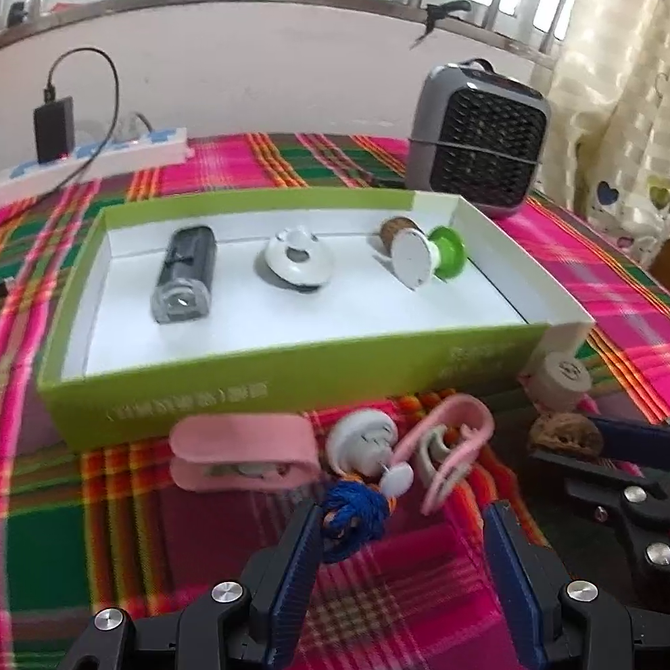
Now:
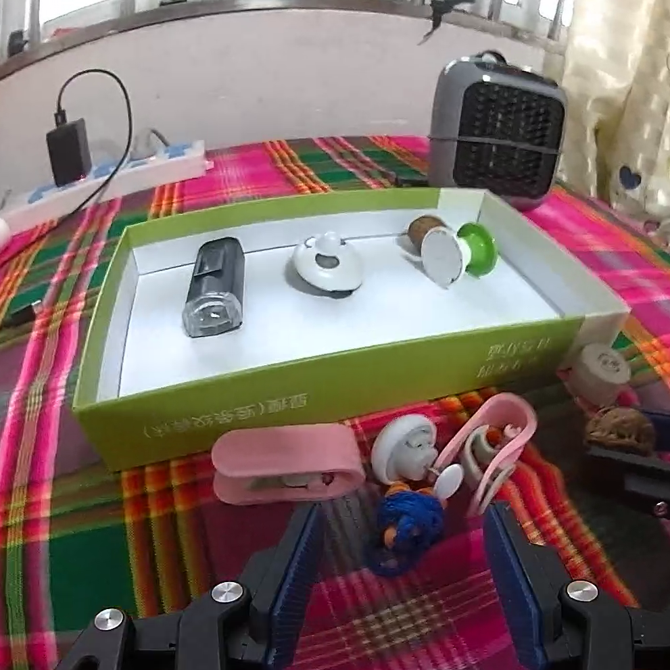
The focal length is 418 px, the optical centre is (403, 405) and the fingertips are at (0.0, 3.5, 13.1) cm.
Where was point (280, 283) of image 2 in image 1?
[250, 274]
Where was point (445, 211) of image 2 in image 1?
[418, 214]
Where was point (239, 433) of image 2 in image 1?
[199, 419]
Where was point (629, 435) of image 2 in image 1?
[572, 439]
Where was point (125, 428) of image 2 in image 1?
[88, 409]
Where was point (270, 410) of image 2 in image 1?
[231, 399]
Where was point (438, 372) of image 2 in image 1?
[399, 370]
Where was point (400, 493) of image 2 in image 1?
[345, 485]
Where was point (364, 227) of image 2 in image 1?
[337, 224]
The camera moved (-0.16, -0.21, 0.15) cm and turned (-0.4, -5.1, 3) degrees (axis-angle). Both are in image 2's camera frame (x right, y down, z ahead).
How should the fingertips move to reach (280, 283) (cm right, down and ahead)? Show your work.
Match in image 1: (250, 274)
Lens distortion: too large to triangulate
Estimated depth: about 21.2 cm
Right of the camera: about -6.6 cm
Down from the camera: about -6.6 cm
Offset = (right, down, depth) - fingertips = (-6.6, -6.6, 21.2) - (0.0, 3.5, 13.1) = (-6.6, -10.1, 8.1) cm
Between the fingers? no
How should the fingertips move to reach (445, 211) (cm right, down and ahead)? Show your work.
Match in image 1: (418, 214)
Lens distortion: too large to triangulate
Estimated depth: about 26.3 cm
Right of the camera: about 2.9 cm
Down from the camera: about -13.2 cm
Offset = (right, down, depth) - fingertips = (2.9, -13.2, 26.3) - (0.0, 3.5, 13.1) = (2.9, -16.7, 13.2) cm
Between the fingers? no
